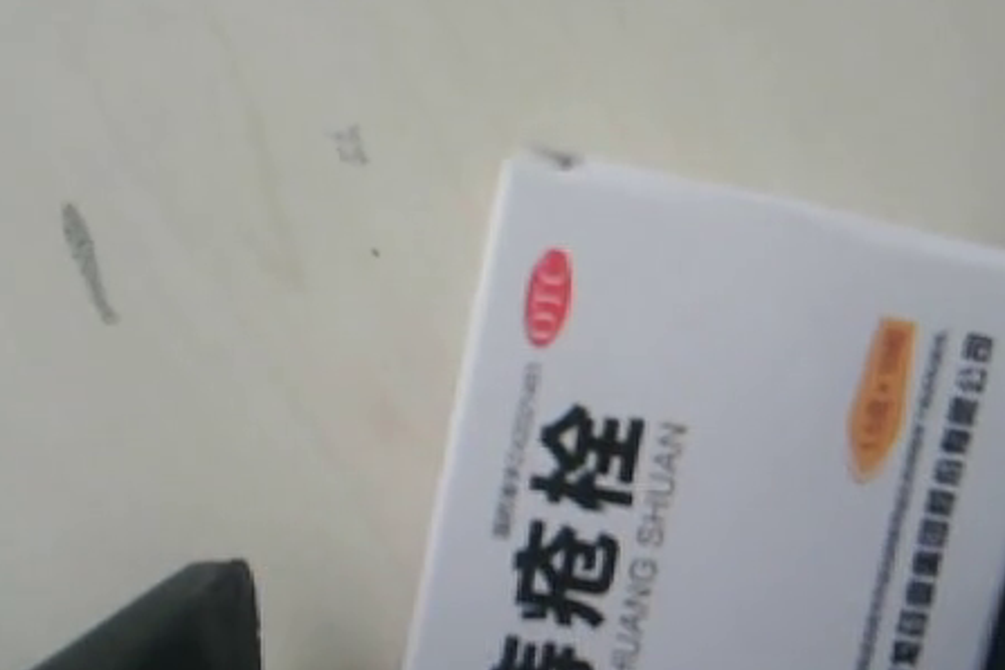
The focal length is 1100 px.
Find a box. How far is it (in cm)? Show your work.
Pixel: (749, 419)
Opposite edges: (432, 542), (983, 654)
Apparent size = √((983 - 432)² + (654 - 542)²) = 562 px
Physical size ≈ 5.6 cm
Depth = focal length × physical size / apparent size = 1100 × 5.6 / 562 = 11.0 cm
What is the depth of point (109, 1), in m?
0.122
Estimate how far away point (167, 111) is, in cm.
12.4
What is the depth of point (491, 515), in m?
0.104
